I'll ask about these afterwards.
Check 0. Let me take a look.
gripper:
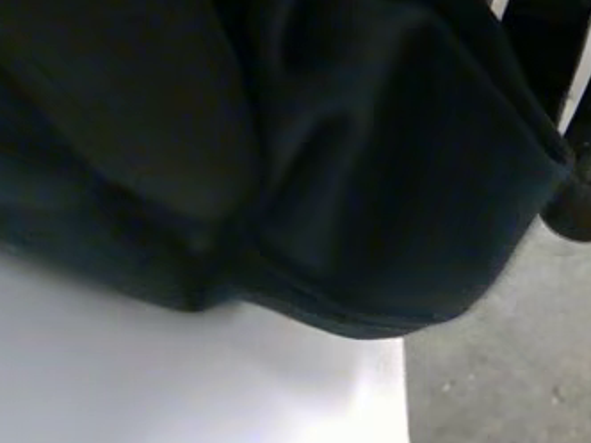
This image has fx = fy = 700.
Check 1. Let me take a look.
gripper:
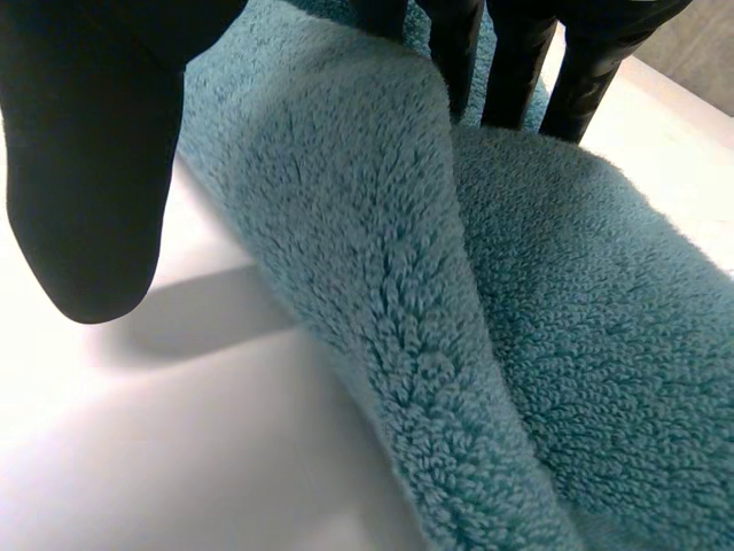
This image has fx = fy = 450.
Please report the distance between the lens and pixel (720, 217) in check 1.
Roughly 291 mm

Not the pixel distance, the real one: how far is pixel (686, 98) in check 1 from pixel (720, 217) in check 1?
Roughly 327 mm

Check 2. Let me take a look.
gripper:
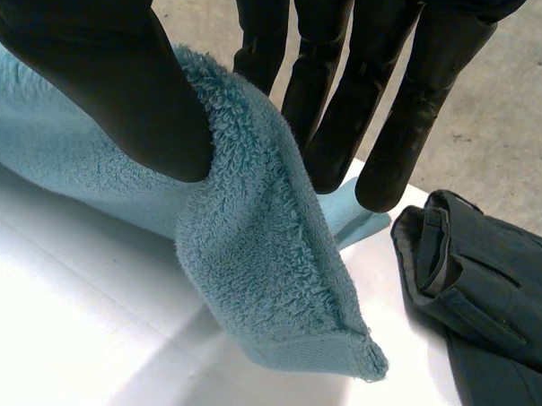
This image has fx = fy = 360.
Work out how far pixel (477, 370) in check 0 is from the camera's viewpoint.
Roughly 611 mm

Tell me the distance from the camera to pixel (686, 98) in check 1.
Roughly 528 mm

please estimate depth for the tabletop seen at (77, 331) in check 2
Roughly 178 mm

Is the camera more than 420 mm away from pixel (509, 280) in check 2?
No

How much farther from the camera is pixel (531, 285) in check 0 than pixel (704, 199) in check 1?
265 mm

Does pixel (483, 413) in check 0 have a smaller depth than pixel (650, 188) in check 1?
No

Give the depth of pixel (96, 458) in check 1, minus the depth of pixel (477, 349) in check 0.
-505 mm

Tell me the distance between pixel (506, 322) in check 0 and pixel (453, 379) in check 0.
Roughly 75 mm

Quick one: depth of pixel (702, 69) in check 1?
Roughly 554 mm

